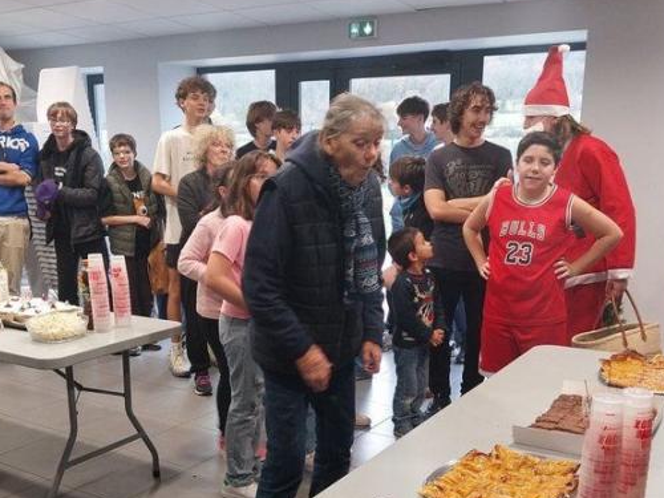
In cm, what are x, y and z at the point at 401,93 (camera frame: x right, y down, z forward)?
(56, -125, 537)

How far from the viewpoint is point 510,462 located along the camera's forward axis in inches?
45.5

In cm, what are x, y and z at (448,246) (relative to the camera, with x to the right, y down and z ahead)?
(50, -1, 289)

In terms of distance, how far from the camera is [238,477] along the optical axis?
98.2 inches

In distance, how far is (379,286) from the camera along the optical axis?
189 cm

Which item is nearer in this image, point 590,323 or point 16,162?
point 590,323

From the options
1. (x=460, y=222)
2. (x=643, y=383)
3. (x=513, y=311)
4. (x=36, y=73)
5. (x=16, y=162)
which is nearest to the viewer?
(x=643, y=383)

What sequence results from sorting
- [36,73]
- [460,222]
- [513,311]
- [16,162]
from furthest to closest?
[36,73] > [16,162] > [460,222] > [513,311]

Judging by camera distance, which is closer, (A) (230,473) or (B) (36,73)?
(A) (230,473)

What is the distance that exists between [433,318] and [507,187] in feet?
2.54

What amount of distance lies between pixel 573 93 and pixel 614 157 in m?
2.29

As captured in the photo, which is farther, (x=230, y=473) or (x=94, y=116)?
(x=94, y=116)

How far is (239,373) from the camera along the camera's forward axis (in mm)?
2271

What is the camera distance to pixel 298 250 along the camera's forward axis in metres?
1.63

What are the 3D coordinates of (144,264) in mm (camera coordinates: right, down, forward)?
(-1239, 105, 4321)

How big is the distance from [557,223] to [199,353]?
6.68 ft

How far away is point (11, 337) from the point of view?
2.31 metres

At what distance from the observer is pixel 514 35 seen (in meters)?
4.42

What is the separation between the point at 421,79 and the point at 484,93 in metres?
2.56

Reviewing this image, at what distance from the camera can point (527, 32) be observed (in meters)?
4.36

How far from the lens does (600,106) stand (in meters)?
4.13

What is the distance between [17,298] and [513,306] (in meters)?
1.97

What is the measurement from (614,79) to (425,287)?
2.19 meters
